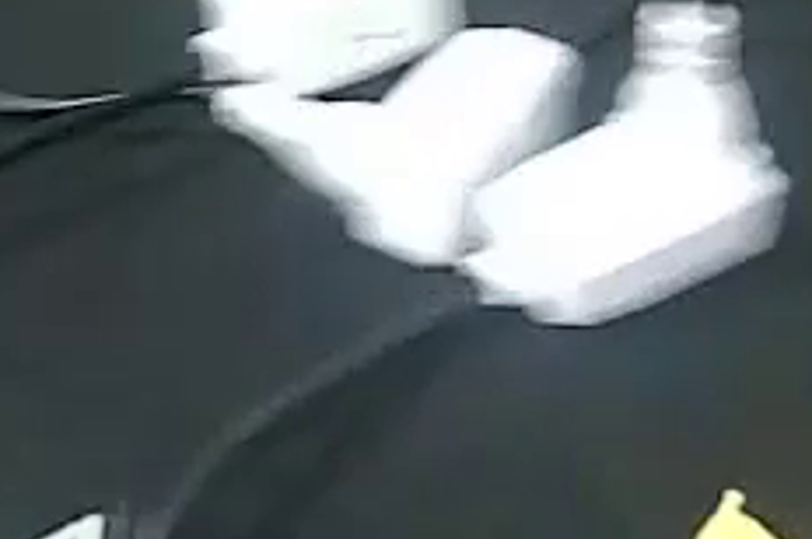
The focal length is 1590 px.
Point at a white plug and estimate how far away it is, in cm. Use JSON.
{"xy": [656, 201], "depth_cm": 30.4}
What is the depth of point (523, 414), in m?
0.296
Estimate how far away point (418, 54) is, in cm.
36.1
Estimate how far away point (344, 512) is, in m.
0.285
